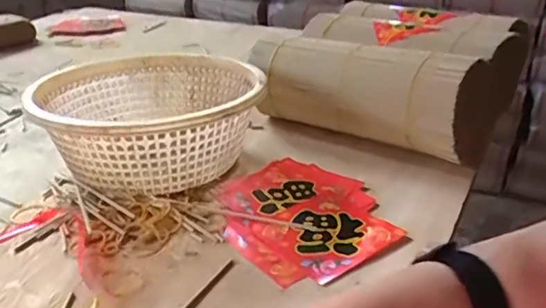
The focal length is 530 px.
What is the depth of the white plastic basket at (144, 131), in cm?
66.8
